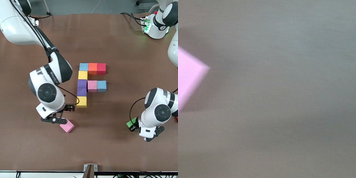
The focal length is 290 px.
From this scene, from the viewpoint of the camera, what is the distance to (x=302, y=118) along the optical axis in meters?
0.317

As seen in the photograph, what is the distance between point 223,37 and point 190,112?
84 millimetres

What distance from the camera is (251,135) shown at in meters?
0.306

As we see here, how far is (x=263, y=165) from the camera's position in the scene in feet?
1.026

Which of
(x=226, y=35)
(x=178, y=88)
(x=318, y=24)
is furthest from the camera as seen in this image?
(x=318, y=24)

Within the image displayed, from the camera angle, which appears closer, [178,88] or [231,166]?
[178,88]

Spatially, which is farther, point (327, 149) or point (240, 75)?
point (327, 149)

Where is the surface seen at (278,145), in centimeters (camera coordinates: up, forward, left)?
(-6.1, 31.4, -1.2)

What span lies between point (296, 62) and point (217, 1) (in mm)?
100

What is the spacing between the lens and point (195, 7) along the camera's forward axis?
27.9 centimetres

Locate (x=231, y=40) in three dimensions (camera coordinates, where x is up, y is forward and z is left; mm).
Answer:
(49, 291, 36)

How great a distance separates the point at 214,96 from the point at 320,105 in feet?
0.374

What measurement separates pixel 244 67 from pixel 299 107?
73 mm

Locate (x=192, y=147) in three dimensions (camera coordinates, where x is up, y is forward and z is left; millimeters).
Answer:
(-62, 292, 79)

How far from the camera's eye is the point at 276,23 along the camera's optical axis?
0.983 ft

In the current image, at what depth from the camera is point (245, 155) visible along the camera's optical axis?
307 millimetres

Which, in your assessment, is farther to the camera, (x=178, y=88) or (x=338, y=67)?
(x=338, y=67)

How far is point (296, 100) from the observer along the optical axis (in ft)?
1.027

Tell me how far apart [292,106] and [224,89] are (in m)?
0.075

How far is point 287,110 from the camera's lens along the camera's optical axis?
31.2 cm

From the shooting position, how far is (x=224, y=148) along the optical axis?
301mm

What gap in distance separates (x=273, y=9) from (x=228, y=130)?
0.431ft

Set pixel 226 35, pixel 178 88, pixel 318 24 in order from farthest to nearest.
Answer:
1. pixel 318 24
2. pixel 226 35
3. pixel 178 88
